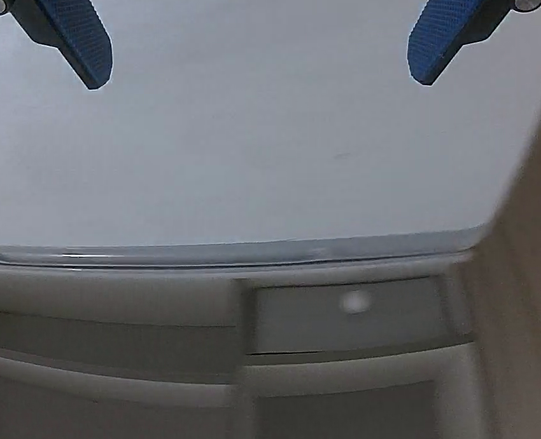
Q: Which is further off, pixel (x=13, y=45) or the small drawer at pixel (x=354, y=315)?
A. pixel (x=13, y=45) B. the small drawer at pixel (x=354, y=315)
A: B. the small drawer at pixel (x=354, y=315)
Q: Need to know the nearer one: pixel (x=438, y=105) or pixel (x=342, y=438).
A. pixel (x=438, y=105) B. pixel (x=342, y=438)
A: A. pixel (x=438, y=105)
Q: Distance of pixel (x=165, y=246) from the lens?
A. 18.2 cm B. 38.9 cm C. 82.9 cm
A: B. 38.9 cm
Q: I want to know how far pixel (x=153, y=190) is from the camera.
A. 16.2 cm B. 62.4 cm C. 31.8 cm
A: C. 31.8 cm
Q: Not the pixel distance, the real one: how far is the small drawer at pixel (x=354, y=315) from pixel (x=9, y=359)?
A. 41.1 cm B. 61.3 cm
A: A. 41.1 cm
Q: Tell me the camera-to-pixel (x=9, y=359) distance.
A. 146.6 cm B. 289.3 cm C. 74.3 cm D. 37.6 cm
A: D. 37.6 cm
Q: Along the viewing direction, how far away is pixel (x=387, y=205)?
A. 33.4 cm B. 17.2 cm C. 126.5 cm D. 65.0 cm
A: A. 33.4 cm
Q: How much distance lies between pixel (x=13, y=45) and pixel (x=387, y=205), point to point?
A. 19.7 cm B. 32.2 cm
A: B. 32.2 cm
